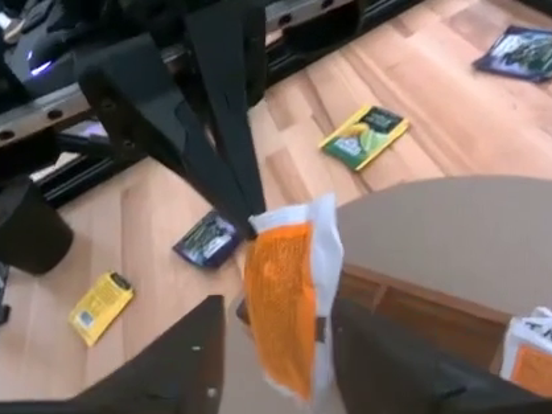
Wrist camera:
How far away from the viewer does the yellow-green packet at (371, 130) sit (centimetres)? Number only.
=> 44.2
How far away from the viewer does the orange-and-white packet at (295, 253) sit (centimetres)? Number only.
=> 11.2
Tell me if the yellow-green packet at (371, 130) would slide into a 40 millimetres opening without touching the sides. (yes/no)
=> No.
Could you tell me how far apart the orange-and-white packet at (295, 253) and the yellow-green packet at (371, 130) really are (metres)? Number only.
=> 0.371
